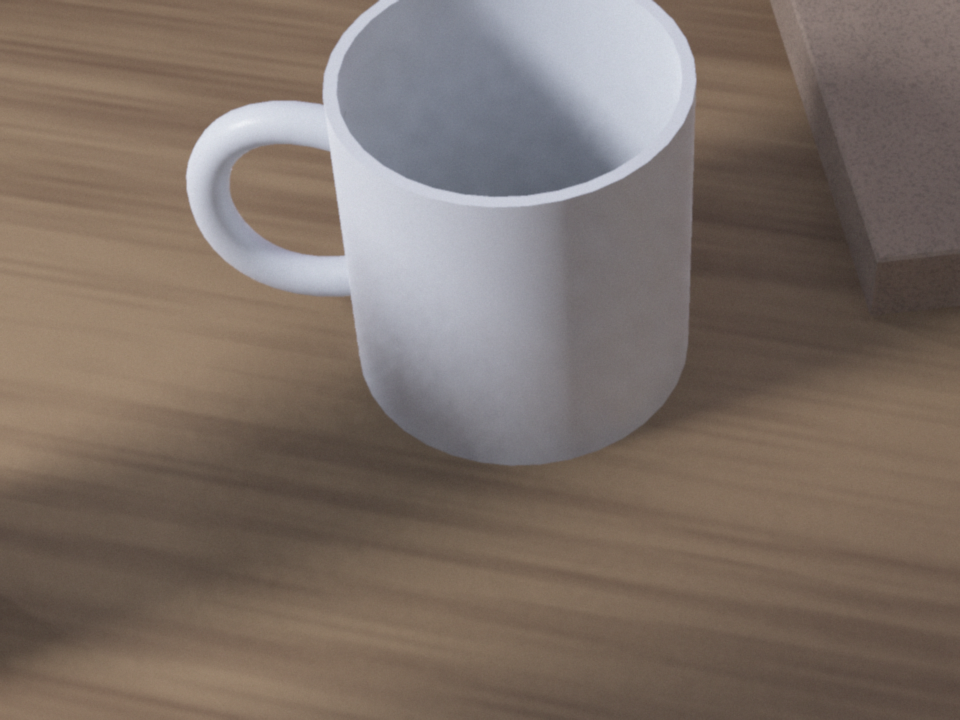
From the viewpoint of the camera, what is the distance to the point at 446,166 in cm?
53.2

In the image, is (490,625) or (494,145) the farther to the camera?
(494,145)

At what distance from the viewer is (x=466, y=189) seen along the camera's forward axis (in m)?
0.540

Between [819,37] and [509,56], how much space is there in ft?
0.338

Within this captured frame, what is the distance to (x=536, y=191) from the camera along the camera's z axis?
54.4 centimetres

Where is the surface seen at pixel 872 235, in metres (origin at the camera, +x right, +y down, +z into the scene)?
(0.096, -0.030, 0.518)

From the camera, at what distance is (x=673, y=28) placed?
474 millimetres

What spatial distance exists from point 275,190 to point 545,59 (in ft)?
0.316

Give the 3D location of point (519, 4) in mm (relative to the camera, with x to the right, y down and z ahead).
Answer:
(9, -84, 499)

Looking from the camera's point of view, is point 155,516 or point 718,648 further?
point 155,516

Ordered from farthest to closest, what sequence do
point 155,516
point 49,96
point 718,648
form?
point 49,96 > point 155,516 > point 718,648

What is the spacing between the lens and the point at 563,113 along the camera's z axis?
1.712 ft

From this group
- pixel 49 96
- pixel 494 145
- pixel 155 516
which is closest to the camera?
pixel 155 516

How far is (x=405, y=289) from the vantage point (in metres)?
0.469

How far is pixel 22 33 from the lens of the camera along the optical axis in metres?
0.621

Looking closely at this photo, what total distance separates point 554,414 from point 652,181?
66mm

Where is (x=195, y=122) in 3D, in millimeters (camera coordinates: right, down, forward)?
(-79, -66, 590)

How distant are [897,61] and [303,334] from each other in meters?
0.173

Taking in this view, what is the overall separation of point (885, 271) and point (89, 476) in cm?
19.9

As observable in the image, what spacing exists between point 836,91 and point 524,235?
5.68 inches

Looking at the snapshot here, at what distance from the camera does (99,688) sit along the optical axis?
0.466 meters

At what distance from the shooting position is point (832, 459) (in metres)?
0.498
